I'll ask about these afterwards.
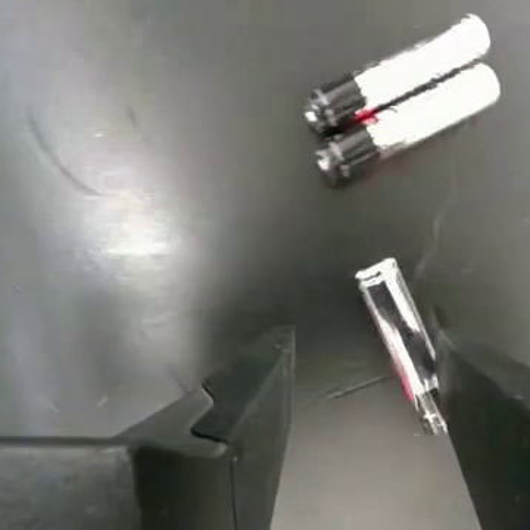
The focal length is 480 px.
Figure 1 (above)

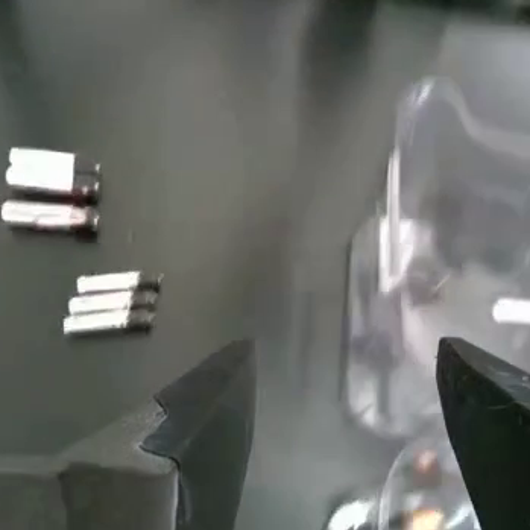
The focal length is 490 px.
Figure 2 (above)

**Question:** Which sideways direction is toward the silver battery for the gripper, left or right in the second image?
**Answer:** left

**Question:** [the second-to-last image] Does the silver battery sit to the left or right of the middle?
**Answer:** right

